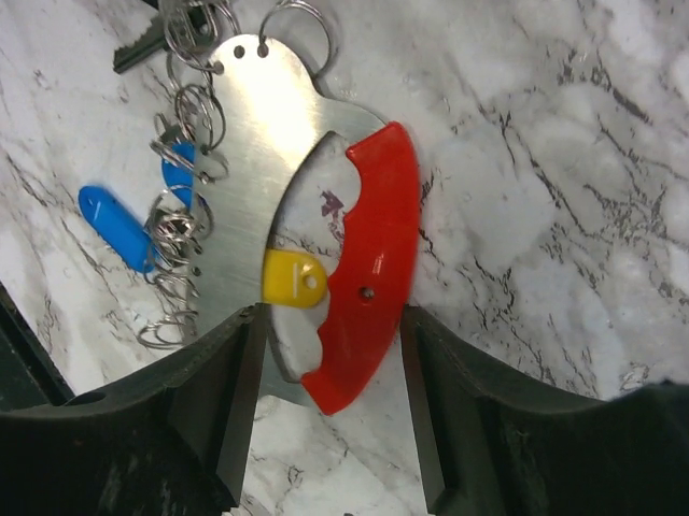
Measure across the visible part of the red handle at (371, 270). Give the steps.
Real size: about 2.6 cm
Endpoints: (339, 264), (411, 278)
Size in the image = sqrt((411 - 339)^2 + (278 - 264)^2) = 73 px
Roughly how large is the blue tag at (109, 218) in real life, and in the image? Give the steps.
Real size: about 4.4 cm
Endpoints: (82, 188), (145, 257)
Size in the image = sqrt((145 - 82)^2 + (257 - 188)^2) = 93 px
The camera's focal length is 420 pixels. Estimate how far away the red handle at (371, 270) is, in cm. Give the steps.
Distance = focal length * real size / size in the image = 420 * 2.6 / 73 = 15.0 cm
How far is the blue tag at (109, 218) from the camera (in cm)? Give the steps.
Distance = focal length * real size / size in the image = 420 * 4.4 / 93 = 19.9 cm
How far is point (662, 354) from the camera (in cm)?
12.9
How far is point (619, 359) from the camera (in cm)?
13.4
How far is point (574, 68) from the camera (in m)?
0.11
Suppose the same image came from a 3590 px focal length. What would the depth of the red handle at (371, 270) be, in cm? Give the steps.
Distance = focal length * real size / size in the image = 3590 * 2.6 / 73 = 127.9 cm
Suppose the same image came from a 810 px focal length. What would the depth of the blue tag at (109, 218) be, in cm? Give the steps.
Distance = focal length * real size / size in the image = 810 * 4.4 / 93 = 38.3 cm
